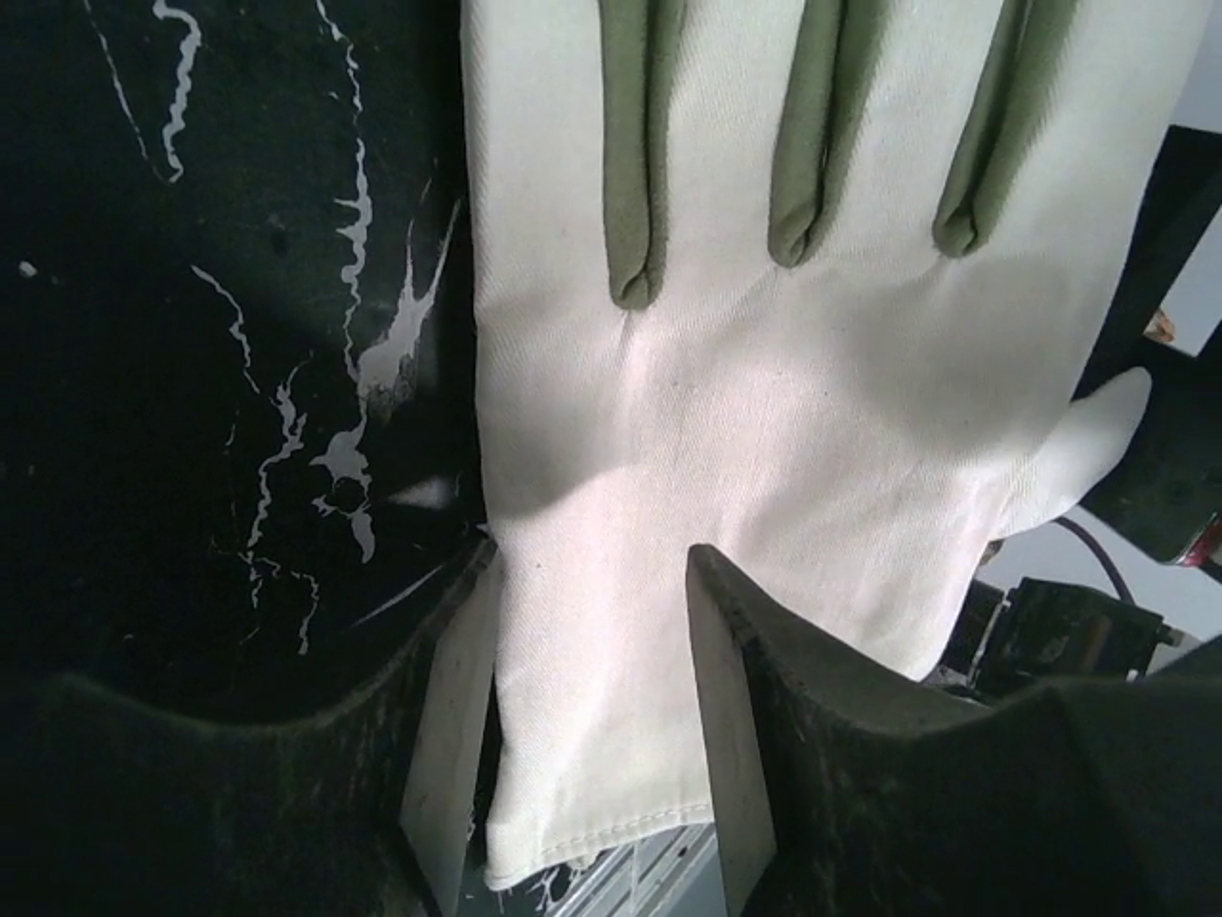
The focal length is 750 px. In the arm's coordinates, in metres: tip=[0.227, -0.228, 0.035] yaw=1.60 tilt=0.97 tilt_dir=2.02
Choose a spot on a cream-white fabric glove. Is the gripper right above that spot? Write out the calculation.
Cream-white fabric glove: pixel (799, 247)
Where the gripper would land: (548, 538)
Offset right in the picture ≈ 0.057 m
Offset up in the picture ≈ 0.052 m
Picture right, in the arm's axes = (cos(yaw), sin(yaw)) = (cos(1.60), sin(1.60)) = (-0.029, 1.000)
Picture up, in the arm's axes = (-sin(yaw), cos(yaw)) = (-1.000, -0.029)
Move = offset right × picture right + offset up × picture up = 0.057 × (-0.029, 1.000) + 0.052 × (-1.000, -0.029) = (-0.054, 0.055) m
Target = tip + move = (0.227, -0.228) + (-0.054, 0.055) = (0.173, -0.173) m
Length of the move = √((-0.054)² + 0.055²) = 0.077 m
Lined up (within 0.02 m)? 0.077 ≥ 0.02, so no
